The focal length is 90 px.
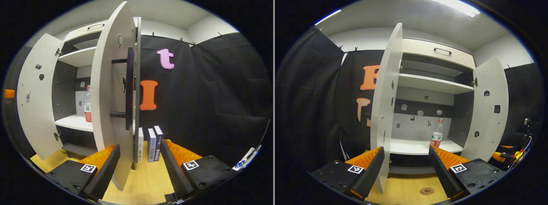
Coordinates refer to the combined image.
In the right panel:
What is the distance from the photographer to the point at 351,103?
789mm

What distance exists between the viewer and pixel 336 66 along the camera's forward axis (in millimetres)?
653

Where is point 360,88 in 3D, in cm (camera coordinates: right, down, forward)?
(-50.9, -16.8, 81.0)

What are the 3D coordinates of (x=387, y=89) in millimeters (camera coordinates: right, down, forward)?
(-60, -37, 223)

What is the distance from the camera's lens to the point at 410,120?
704 mm

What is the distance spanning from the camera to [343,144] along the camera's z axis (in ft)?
2.18

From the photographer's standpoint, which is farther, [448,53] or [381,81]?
[448,53]

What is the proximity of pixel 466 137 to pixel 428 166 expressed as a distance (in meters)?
0.35

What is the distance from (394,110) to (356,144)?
663mm

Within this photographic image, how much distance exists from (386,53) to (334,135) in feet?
3.05

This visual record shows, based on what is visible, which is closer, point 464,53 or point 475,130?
point 475,130

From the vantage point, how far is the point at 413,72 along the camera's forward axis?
709mm

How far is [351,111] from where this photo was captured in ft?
2.58

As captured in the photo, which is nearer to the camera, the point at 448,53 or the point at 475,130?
the point at 475,130

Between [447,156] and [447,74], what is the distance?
747 millimetres

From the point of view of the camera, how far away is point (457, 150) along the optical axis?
0.46 metres

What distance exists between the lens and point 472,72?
1.649ft
